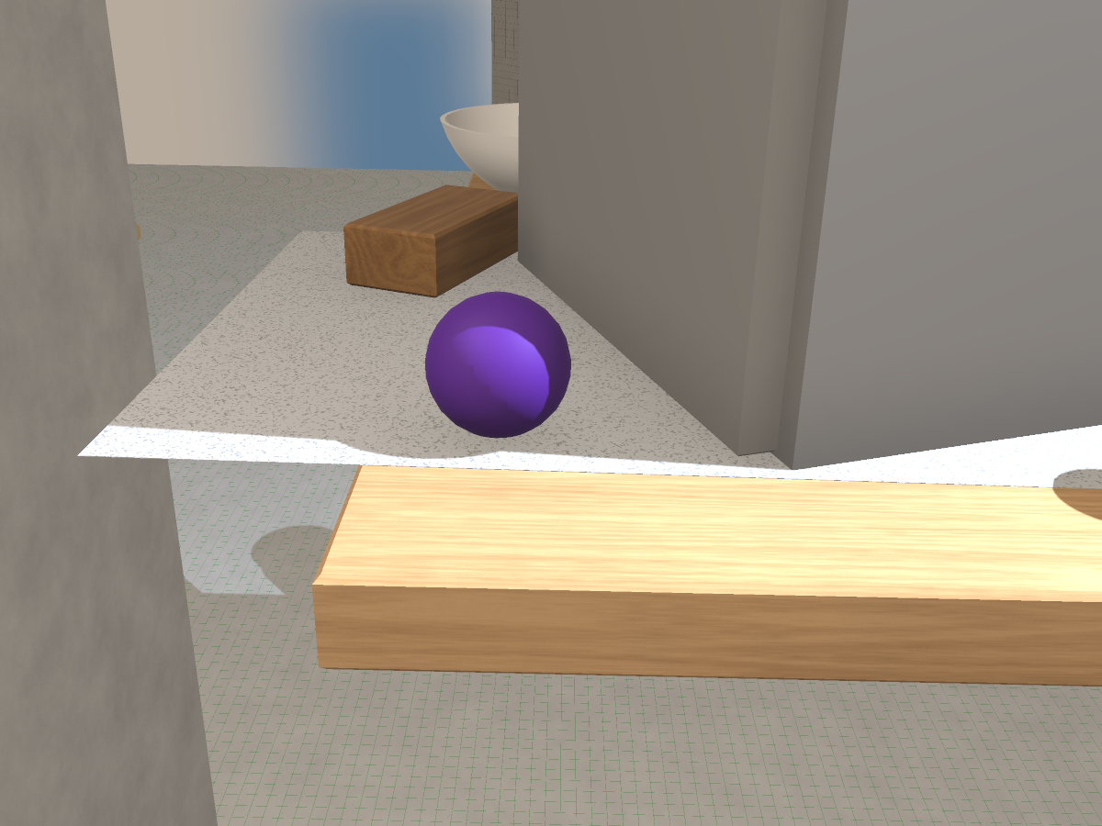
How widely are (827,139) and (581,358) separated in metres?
0.151

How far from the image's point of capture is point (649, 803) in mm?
1336

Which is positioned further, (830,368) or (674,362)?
(674,362)

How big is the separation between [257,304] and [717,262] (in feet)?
0.754

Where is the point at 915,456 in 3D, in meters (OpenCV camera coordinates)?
(0.117, 0.014, 0.349)

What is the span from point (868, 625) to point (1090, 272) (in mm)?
149

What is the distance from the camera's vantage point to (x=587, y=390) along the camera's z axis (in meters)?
0.395

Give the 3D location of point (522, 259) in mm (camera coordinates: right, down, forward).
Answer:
(-14, -75, 534)

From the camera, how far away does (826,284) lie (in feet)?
1.036

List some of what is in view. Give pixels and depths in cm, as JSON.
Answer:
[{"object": "block", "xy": [432, 240], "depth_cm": 48.1}]

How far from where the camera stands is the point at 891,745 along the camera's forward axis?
4.726ft

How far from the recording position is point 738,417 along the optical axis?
1.106 feet

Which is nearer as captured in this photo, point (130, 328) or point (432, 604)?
point (432, 604)

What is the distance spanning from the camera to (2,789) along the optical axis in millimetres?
647

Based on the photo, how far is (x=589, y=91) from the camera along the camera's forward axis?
16.71 inches

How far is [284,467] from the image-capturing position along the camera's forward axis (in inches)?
84.88

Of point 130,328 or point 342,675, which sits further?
point 342,675

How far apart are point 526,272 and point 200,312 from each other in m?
2.676
